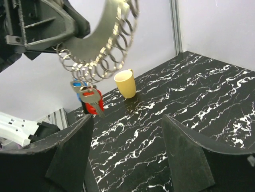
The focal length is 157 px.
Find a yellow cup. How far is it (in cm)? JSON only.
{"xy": [125, 82], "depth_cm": 63.1}
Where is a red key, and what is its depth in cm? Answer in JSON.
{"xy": [94, 102], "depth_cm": 19.9}
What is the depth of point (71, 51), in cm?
17.4
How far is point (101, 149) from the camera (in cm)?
52.2
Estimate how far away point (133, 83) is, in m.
0.661
